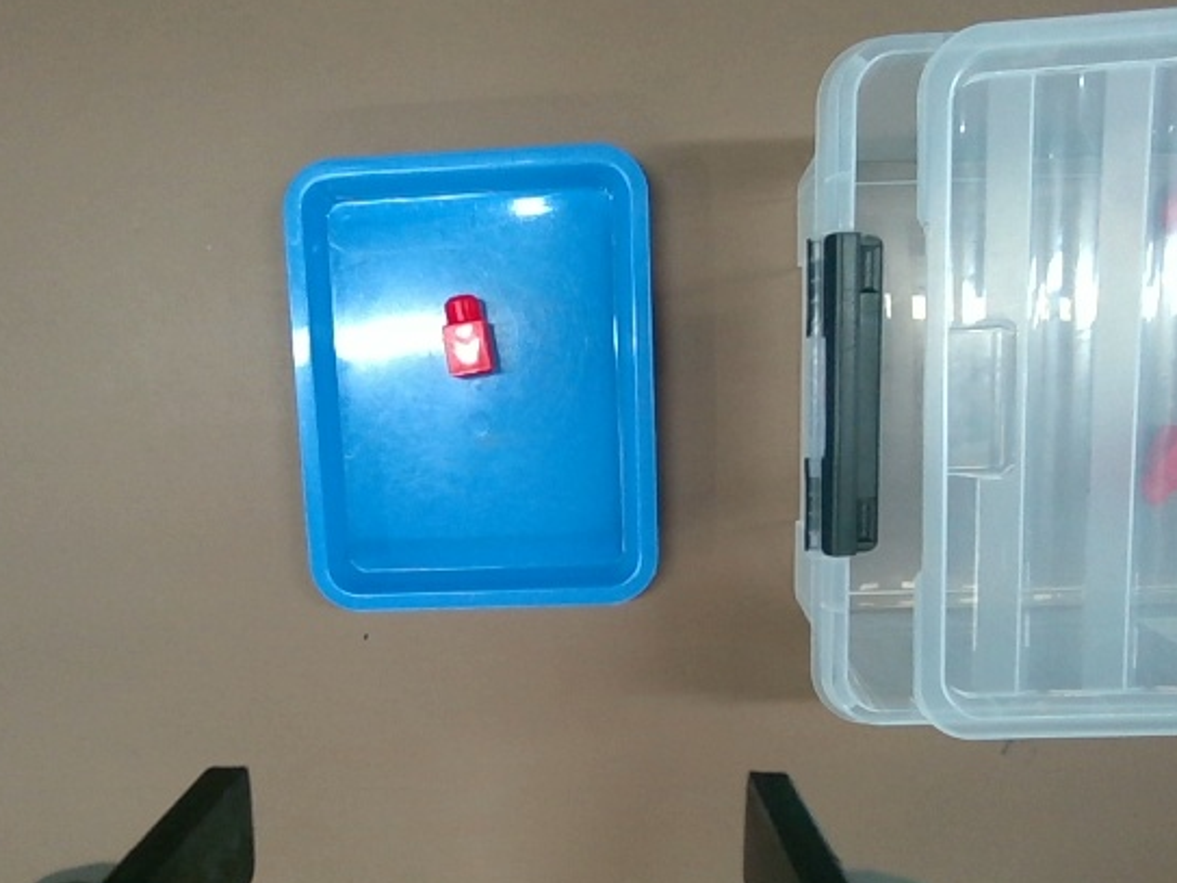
1. Tell me the width of the blue tray in the real world. I need it in centimetres. Tell me briefly.
Somewhere near 26.5 centimeters.
2. Estimate how far from the lens the blue tray is. I need it in centimetres. Tell me briefly.
It's roughly 65.8 centimeters from the lens.
3. What is the distance between the camera and the black latch (centimetres)? Tell me briefly.
I'd say 46.5 centimeters.
4. How far is the black latch @ (852,400) to the blue tray @ (339,517) (centimetres)? Tell me briefly.
That's roughly 39.1 centimeters.
